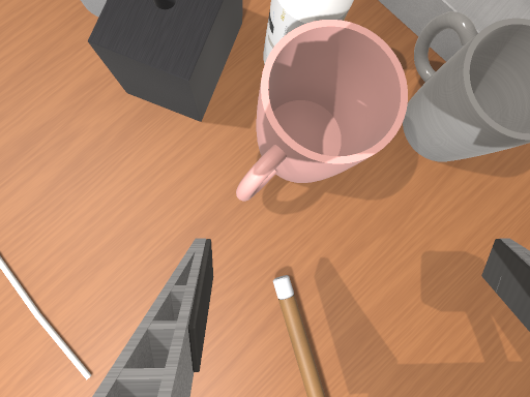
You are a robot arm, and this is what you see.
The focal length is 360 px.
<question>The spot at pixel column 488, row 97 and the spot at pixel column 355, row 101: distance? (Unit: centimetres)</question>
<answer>11.4 centimetres</answer>
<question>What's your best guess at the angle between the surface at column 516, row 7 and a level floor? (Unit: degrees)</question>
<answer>0 deg</answer>
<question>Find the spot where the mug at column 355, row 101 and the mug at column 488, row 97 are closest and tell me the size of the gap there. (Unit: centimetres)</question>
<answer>4.0 centimetres</answer>
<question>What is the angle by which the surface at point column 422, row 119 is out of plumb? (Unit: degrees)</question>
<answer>4 deg</answer>
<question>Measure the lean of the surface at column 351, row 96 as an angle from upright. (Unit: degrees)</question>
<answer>3 deg</answer>
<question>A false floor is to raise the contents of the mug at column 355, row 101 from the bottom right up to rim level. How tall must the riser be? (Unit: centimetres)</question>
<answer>9.5 centimetres</answer>
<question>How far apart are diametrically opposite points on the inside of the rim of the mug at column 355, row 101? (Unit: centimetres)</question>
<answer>7.0 centimetres</answer>
